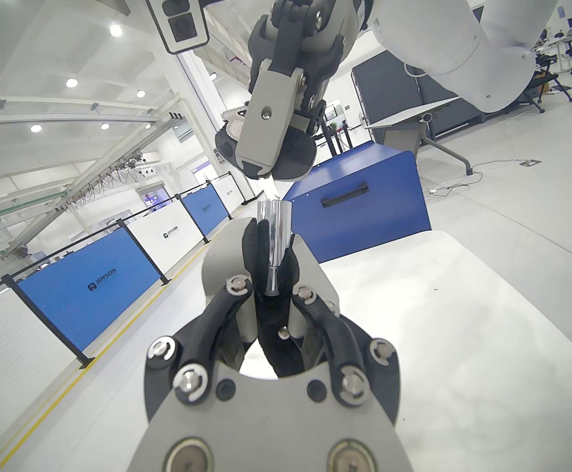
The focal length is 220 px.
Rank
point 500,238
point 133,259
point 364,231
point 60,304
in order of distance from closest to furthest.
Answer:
point 364,231, point 500,238, point 60,304, point 133,259

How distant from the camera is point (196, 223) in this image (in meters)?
4.577

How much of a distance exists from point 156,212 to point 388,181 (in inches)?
154.85

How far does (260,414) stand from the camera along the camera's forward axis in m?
0.054

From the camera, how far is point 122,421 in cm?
124.9

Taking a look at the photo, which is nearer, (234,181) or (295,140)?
(295,140)

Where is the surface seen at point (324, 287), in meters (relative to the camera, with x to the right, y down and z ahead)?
(0.022, 0.021, 0.094)

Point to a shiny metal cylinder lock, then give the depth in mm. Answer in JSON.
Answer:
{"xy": [275, 219], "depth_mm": 116}

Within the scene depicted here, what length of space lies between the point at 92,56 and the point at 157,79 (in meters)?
1.500

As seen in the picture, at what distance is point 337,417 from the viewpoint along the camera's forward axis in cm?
5.2

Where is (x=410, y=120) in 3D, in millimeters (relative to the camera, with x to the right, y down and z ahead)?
(1347, -1174, 2032)

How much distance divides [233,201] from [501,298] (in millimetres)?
6236

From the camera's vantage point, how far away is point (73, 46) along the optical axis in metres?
2.894

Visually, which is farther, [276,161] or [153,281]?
[153,281]

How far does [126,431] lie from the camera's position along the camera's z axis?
3.820ft

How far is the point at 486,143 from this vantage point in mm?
2438

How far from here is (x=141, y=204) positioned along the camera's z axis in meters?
6.034

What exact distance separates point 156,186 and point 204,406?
23.775 feet
